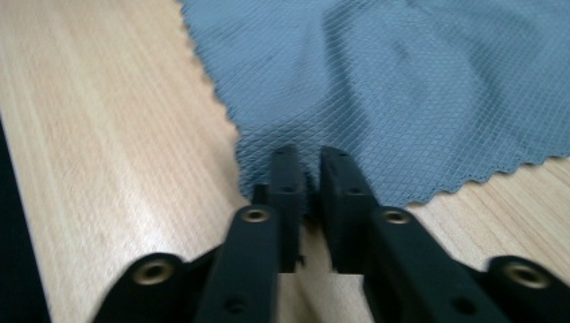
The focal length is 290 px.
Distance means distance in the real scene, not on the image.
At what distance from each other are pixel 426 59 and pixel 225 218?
4.98 inches

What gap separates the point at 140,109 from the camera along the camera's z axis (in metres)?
0.130

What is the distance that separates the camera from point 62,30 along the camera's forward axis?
153mm

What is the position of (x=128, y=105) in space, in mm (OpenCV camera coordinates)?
(-70, -26, 131)

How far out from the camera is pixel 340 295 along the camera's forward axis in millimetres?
97

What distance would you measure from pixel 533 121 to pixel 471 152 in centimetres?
3.8

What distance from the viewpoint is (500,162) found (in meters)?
0.122

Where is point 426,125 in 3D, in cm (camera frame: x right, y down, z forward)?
(6.3, -1.6, 12.9)

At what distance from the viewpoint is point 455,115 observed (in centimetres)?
13.1

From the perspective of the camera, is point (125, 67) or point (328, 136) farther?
point (125, 67)

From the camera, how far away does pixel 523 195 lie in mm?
116

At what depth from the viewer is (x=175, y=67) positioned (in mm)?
143

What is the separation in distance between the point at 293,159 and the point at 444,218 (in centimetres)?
6.5

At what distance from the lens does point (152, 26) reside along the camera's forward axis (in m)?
0.157

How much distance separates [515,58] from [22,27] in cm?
26.1

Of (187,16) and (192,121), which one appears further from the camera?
(187,16)

